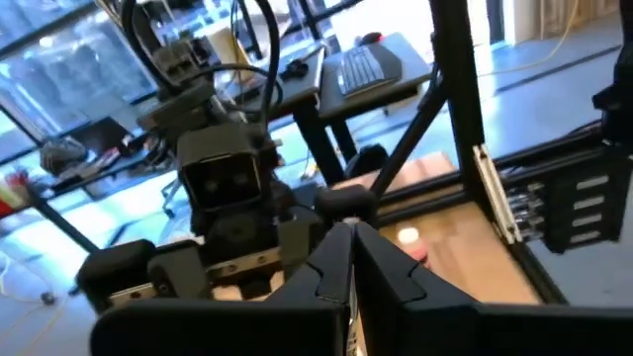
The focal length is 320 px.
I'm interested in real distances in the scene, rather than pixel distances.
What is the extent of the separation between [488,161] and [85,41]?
12.431ft

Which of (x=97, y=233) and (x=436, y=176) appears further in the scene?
(x=97, y=233)

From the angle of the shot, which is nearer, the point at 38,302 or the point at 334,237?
the point at 334,237

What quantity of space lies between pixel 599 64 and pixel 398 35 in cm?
190.4

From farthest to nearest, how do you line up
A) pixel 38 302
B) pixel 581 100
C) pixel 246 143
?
pixel 38 302
pixel 581 100
pixel 246 143

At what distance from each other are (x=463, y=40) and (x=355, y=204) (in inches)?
12.35

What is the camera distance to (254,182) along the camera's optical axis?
8.37 inches

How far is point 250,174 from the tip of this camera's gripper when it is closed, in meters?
0.115

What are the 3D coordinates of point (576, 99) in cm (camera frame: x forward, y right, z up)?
(201.0, 163.0, 52.0)

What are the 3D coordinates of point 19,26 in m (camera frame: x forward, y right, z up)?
(2.937, -2.772, 1.431)

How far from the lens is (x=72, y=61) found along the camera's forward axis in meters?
3.106

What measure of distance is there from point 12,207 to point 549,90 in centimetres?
363.4

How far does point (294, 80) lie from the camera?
104.6 centimetres

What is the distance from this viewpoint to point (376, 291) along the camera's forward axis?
7.4cm

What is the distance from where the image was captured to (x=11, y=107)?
3269 mm

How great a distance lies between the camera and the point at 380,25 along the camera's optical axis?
291.0cm

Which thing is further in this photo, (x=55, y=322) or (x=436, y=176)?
(x=55, y=322)

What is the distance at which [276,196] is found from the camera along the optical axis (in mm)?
230

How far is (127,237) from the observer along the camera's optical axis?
2851mm

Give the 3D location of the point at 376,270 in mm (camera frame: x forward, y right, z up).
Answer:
(73, 13, -20)

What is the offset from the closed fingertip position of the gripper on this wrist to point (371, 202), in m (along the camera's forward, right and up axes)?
(0.107, 0.025, 0.005)

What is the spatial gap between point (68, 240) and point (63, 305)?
1.157 m

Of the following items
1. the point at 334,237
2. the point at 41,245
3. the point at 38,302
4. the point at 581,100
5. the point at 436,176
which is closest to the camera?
the point at 334,237

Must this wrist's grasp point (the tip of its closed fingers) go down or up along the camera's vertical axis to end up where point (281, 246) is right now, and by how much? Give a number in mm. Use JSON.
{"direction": "down", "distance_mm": 20}

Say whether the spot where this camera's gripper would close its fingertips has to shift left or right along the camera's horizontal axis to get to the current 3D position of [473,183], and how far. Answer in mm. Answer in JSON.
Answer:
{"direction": "right", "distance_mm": 248}

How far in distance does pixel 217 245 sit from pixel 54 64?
13.224ft

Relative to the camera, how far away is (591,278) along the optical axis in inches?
47.04
